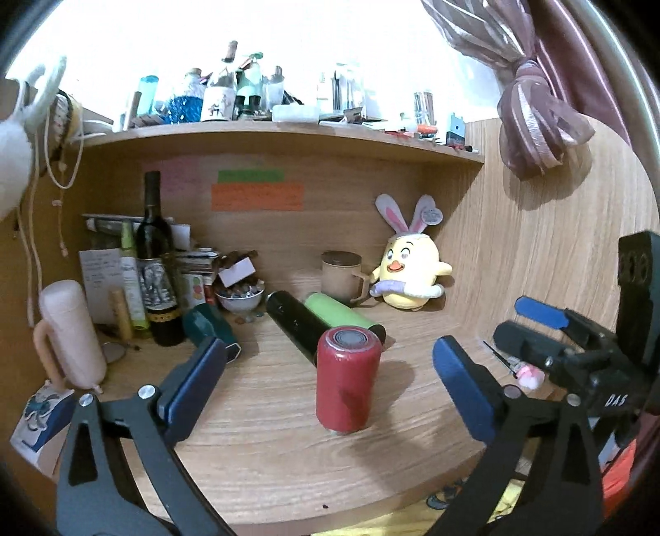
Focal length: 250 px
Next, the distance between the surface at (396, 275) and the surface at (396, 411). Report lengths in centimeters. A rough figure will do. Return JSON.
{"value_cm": 32}

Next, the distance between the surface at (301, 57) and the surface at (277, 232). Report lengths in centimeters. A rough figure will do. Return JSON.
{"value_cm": 45}

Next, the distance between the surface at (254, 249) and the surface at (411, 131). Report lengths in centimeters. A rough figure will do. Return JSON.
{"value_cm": 41}

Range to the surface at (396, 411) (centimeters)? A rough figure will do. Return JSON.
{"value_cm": 29}

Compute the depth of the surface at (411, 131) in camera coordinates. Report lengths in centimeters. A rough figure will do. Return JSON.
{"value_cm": 38}

